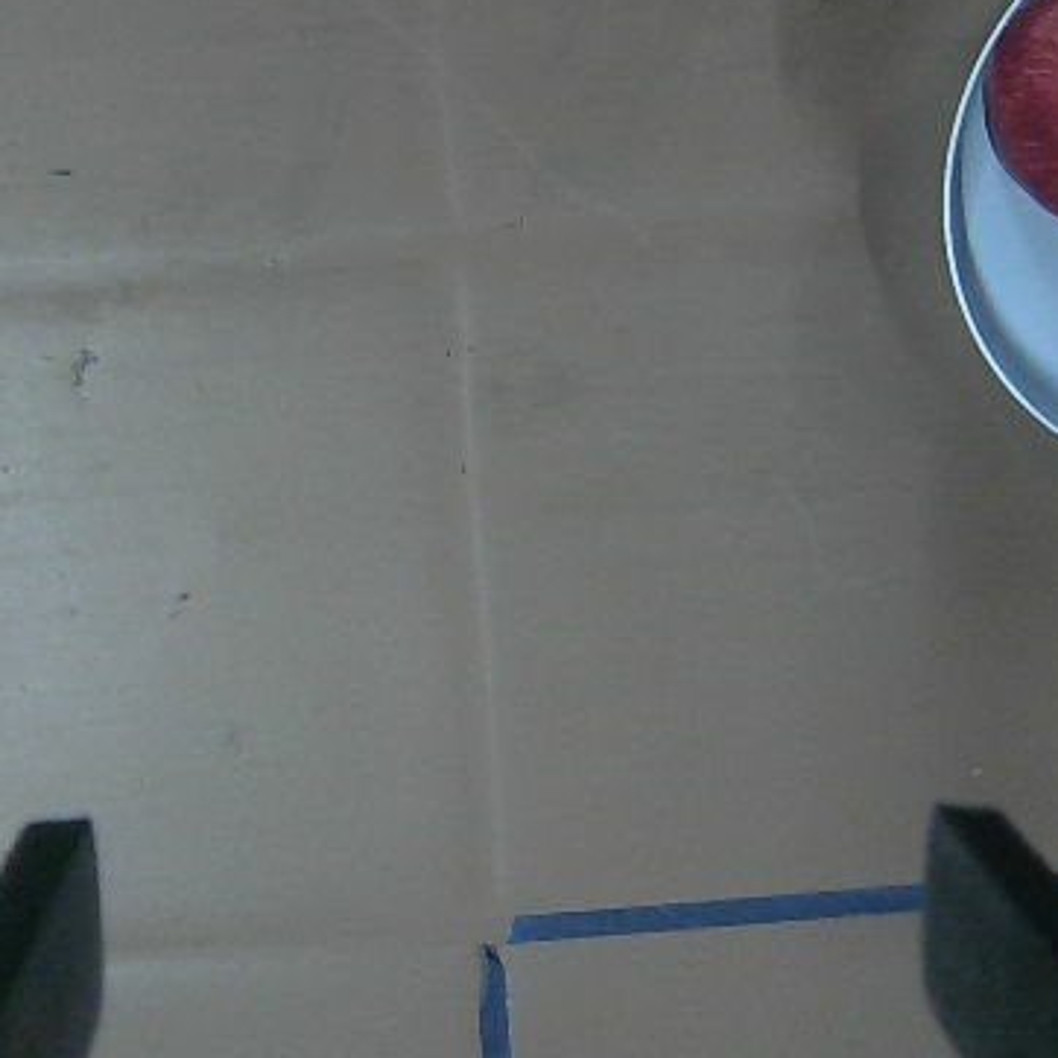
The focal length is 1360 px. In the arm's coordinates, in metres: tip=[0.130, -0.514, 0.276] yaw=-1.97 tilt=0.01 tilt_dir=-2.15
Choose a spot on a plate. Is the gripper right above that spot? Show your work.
Plate: at (1024, 267)
Going straight down, the gripper lands at: (438, 449)
Offset right in the picture ≈ 0.182 m
Offset up in the picture ≈ 0.055 m
Picture right, in the arm's axes = (cos(yaw), sin(yaw)) = (cos(-1.97), sin(-1.97)) = (-0.389, -0.921)
Picture up, in the arm's axes = (-sin(yaw), cos(yaw)) = (0.921, -0.389)
Move = offset right × picture right + offset up × picture up = 0.182 × (-0.389, -0.921) + 0.055 × (0.921, -0.389) = (-0.020, -0.189) m
Goal = tip + move = (0.130, -0.514) + (-0.020, -0.189) = (0.110, -0.703) m
Distance to move = √((-0.020)² + (-0.189)²) = 0.190 m
Lined up (within 0.02 m)? 0.190 ≥ 0.02, so no
